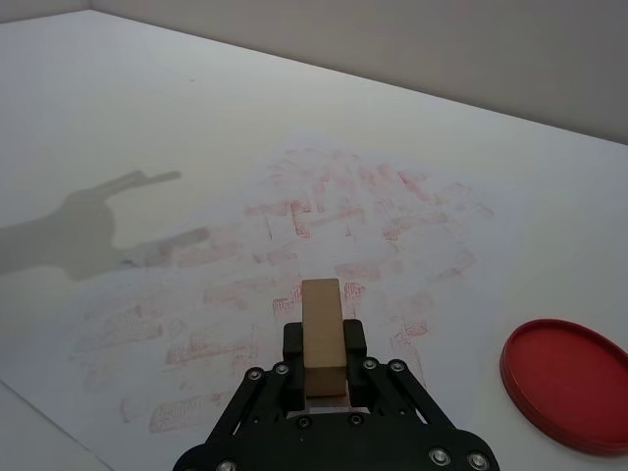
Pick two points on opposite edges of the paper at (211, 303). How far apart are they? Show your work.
Physical size ≈ 26.8 cm
Edge pixels: (41, 327), (507, 262)
Size in pixels = √((507 - 41)² + (327 - 262)²) = 471 px
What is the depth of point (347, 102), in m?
0.430
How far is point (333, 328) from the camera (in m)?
0.162
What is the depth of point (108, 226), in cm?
25.9
